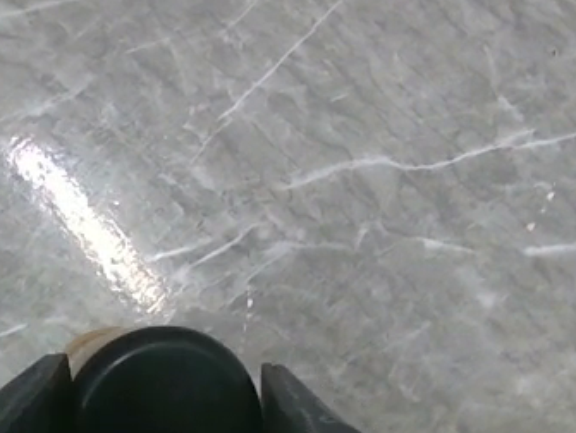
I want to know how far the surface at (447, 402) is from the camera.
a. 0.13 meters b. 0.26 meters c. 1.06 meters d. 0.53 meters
b
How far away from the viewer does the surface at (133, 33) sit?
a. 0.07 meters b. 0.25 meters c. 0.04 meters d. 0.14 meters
b
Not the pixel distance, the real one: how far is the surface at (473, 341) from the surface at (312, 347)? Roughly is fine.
0.07 meters
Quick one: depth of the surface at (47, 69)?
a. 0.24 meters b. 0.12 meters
a
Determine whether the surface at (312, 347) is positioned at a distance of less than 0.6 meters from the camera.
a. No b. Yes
b
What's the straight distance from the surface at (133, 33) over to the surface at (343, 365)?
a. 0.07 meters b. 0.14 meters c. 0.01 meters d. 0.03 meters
b
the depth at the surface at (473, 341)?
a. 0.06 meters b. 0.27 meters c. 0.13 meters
b
